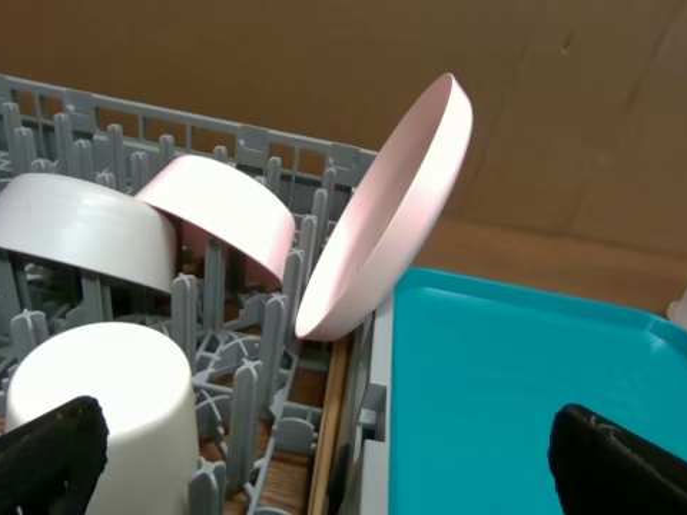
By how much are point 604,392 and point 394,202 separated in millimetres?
227

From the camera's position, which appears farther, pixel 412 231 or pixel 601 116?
pixel 601 116

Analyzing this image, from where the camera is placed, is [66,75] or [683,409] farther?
[66,75]

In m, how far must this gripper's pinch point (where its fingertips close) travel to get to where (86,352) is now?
0.105

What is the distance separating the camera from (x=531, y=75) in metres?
0.534

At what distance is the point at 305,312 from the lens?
31.1 centimetres

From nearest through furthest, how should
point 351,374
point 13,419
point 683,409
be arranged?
point 13,419 → point 351,374 → point 683,409

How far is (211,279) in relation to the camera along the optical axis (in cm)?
30.0

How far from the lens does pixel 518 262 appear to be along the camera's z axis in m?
0.547

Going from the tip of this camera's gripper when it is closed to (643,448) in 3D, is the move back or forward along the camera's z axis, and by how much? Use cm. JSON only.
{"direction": "back", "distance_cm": 2.1}

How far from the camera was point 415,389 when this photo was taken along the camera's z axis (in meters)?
0.337

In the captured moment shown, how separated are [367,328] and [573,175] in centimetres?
45.3

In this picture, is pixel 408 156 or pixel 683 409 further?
pixel 683 409

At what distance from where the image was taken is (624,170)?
589 millimetres

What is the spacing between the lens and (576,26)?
1.664 feet

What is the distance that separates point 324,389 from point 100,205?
0.183 metres

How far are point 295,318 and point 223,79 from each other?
373mm

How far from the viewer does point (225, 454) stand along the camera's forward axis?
0.248m

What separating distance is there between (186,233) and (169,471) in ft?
0.588

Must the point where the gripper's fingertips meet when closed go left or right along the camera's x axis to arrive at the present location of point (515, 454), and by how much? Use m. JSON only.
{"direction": "right", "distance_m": 0.115}

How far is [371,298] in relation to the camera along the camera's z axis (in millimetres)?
223

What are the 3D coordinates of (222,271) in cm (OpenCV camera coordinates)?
(-7.8, 0.9, 30.0)

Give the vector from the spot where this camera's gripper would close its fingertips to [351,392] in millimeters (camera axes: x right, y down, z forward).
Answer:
(8, 36, 147)

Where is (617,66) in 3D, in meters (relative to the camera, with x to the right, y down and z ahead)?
(0.307, -0.214, 0.526)

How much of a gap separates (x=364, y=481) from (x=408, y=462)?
0.138 meters

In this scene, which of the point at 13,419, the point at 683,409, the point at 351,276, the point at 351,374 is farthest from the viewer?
the point at 683,409

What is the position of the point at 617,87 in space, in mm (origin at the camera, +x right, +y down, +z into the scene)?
(314, -194, 538)
